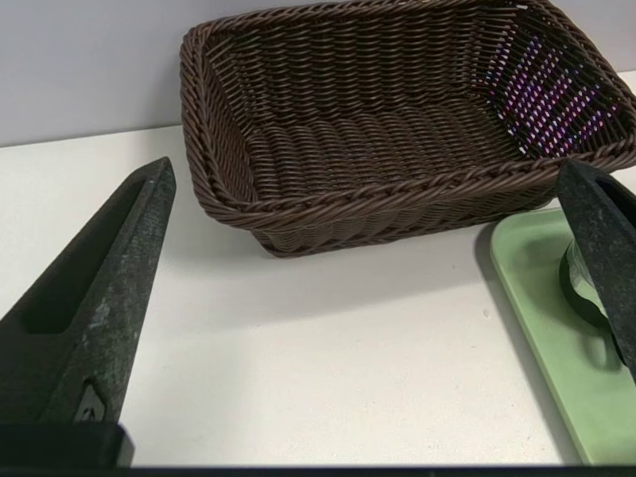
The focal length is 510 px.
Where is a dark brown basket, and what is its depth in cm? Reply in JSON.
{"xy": [389, 114], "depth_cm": 46.6}
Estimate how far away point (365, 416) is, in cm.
31.0
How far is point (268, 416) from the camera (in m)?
0.310
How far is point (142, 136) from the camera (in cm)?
46.3
